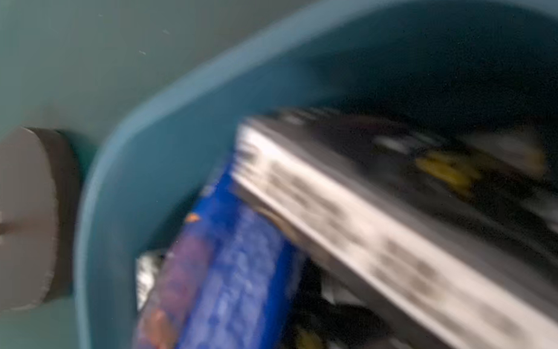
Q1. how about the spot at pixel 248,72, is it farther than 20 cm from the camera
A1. no

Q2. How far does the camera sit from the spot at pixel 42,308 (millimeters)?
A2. around 292 mm

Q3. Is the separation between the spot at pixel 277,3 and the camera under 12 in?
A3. yes

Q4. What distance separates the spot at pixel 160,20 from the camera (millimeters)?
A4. around 218 mm

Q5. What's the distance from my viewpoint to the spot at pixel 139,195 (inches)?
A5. around 5.4 in

